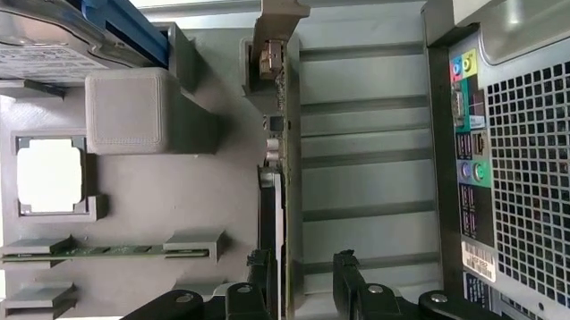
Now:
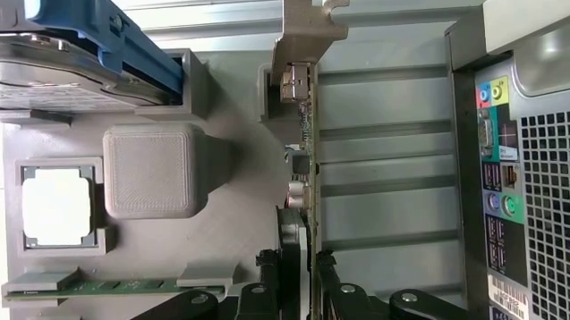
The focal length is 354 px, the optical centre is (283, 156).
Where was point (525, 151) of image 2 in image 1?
[491, 117]
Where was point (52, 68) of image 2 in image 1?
[39, 20]
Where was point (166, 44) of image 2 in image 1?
[156, 20]
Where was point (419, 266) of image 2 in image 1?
[397, 236]
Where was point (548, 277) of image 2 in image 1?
[511, 235]
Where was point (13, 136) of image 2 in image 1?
[9, 109]
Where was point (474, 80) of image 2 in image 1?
[448, 55]
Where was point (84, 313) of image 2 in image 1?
[76, 278]
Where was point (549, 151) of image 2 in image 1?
[510, 114]
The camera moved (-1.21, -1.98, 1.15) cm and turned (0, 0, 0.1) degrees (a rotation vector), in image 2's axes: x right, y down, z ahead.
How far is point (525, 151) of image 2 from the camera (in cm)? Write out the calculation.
Match in image 1: (491, 117)
Lens distortion: small
Corrected for the turn = (491, 117) rotated by (0, 0, -0.1) degrees = (491, 117)
Disparity in x = 491 − 525 = -34 px
Pixels from centre = 491 − 283 = 208 px
Depth = (focal length × move right − pixels from centre × move ahead) ÷ disparity = (354 × (-1.21) − 208 × 1.15) ÷ (-34) = (-428.34 − 239.2) ÷ (-34) = -667.54 ÷ (-34) = 19.6 cm
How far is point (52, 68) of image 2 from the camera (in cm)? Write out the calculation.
Match in image 1: (39, 20)
Lens distortion: small
Corrected for the turn = (39, 20) rotated by (0, 0, -0.1) degrees = (39, 20)
Disparity in y = 20 − 68 = -48 px
Pixels from centre = 20 − 156 = -136 px
Depth = (focal length × move down − pixels from centre × move ahead) ÷ disparity = (354 × (-1.98) − (-136) × 1.15) ÷ (-48) = (-700.92 − (-156.4)) ÷ (-48) = -544.52 ÷ (-48) = 11.3 cm
